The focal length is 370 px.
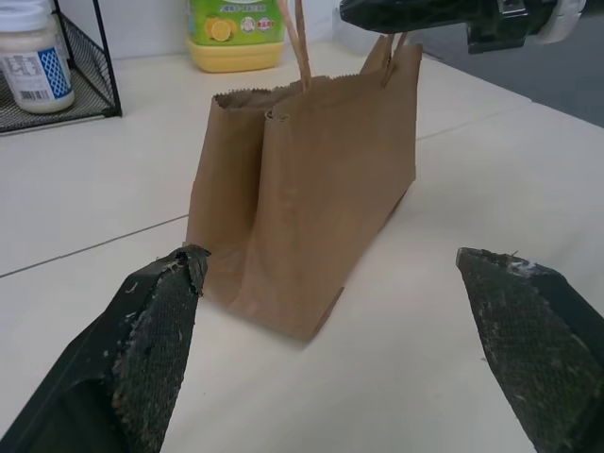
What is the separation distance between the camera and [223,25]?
0.513 meters

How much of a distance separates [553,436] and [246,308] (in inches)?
6.97

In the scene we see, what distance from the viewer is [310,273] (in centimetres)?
21.1

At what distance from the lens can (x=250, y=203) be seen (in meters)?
0.196

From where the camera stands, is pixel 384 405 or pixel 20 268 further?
pixel 20 268

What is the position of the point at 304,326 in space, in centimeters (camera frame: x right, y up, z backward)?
(0.1, -5.6, -21.5)

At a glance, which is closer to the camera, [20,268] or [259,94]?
[259,94]

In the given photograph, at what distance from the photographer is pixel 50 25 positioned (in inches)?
15.05

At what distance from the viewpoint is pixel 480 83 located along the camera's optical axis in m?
0.650

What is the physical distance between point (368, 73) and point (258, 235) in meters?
0.123

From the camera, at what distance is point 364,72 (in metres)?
0.239

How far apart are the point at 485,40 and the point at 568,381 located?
0.192 metres

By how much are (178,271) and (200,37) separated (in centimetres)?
52.5

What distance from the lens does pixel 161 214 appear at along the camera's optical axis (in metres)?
0.303

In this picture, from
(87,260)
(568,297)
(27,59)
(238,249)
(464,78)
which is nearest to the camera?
(568,297)

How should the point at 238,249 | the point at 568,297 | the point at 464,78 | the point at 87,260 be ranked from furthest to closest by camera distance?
the point at 464,78
the point at 87,260
the point at 238,249
the point at 568,297

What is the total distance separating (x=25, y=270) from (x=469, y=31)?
1.017 feet

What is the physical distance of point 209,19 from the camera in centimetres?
50.1

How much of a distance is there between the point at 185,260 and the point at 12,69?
0.418 m

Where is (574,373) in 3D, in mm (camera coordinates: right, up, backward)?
(45, -24, -61)

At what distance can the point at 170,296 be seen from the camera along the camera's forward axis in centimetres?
7.8

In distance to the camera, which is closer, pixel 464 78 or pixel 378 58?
pixel 378 58

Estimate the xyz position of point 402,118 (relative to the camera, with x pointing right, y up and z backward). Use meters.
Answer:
(0.078, 0.086, -0.290)
